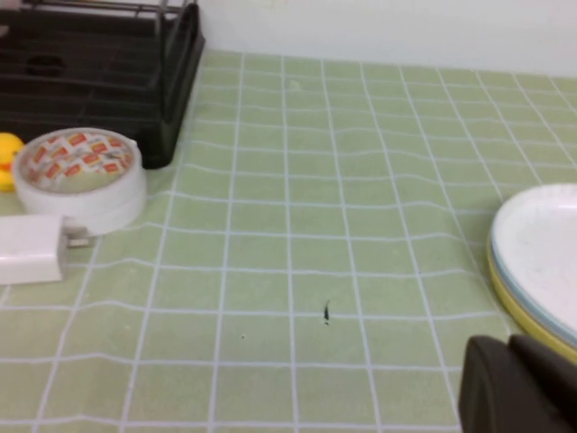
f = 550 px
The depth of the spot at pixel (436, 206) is 483mm.
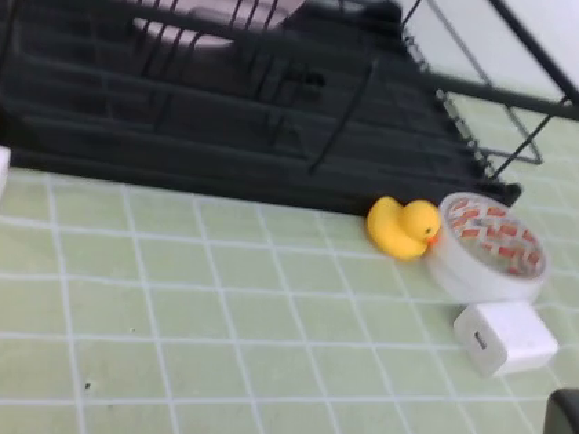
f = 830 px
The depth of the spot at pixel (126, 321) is 461mm.
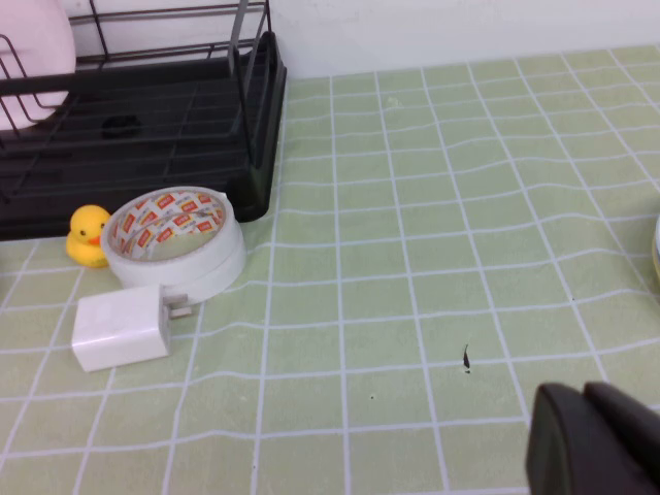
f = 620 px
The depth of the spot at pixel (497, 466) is 324mm.
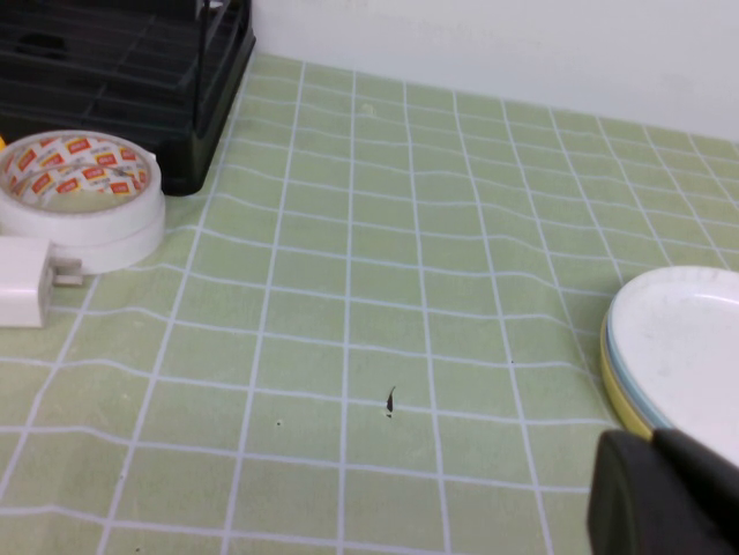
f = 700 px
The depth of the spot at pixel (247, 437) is 339mm.
